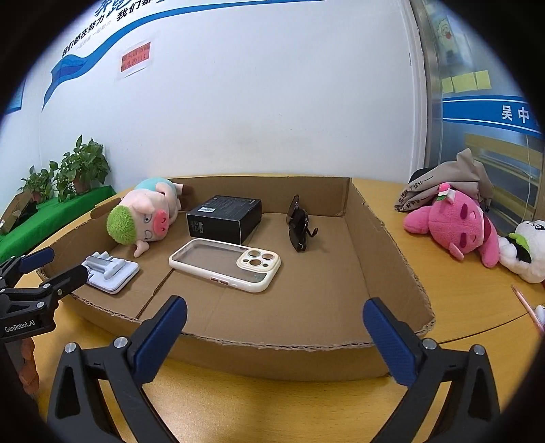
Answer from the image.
(1) The spot at 122,286 is it farther from camera than the spot at 218,203?
A. Yes B. No
Solution: B.
(2) Is the gap between the camera and the spot at 220,233 smaller than 70 cm?
A. No B. Yes
Solution: B.
(3) What is the distance between the spot at 122,286 and the spot at 254,167, measured point to point?
A. 76.6 cm B. 506.4 cm C. 143.7 cm D. 269.8 cm
Solution: A.
(4) What distance separates the spot at 229,141 from the camera?
A. 17.8 cm B. 83.0 cm C. 38.4 cm
Solution: B.
(5) The spot at 149,253 or the spot at 191,98: which one is farther away from the camera?
A. the spot at 191,98 B. the spot at 149,253
Solution: A.
